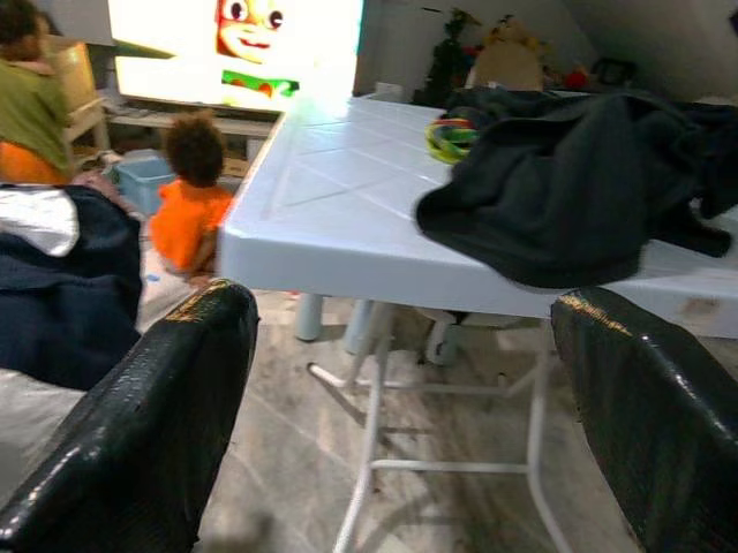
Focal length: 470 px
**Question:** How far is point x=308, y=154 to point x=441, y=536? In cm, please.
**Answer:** around 78cm

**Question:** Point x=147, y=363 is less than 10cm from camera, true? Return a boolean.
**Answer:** true

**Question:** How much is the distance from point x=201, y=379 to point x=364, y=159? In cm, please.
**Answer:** around 48cm

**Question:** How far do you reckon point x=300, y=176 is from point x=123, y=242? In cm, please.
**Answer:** around 29cm

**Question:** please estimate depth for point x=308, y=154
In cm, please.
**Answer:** around 51cm

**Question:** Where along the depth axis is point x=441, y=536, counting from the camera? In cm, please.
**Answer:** around 90cm

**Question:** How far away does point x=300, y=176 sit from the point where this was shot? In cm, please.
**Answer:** around 44cm

